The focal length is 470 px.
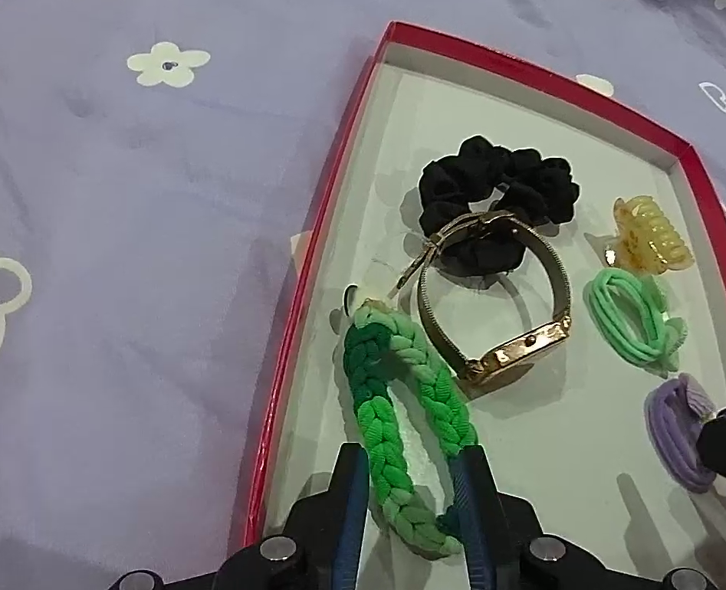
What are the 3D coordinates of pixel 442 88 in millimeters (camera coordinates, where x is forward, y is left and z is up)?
(247, -42, 118)

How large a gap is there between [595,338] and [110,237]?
19.8 centimetres

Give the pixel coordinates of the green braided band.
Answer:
[406,442]

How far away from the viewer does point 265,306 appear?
158 millimetres

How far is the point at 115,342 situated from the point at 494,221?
14.0 cm

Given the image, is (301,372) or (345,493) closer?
(345,493)

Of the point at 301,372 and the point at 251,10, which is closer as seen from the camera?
the point at 301,372

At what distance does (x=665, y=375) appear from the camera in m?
0.177

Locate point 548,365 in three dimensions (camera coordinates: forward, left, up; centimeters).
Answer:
(17.0, -7.1, -2.6)

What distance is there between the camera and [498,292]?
18.3 cm

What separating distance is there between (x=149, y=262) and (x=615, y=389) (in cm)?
18.6

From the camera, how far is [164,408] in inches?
5.20

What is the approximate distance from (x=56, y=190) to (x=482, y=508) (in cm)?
19.1

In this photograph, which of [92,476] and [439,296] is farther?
[439,296]

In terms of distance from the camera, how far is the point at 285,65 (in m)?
0.226

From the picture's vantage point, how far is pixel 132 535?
0.355ft

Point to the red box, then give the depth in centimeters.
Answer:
[310, 266], 14.4 centimeters

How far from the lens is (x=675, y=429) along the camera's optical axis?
0.511 feet

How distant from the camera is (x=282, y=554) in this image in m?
0.074
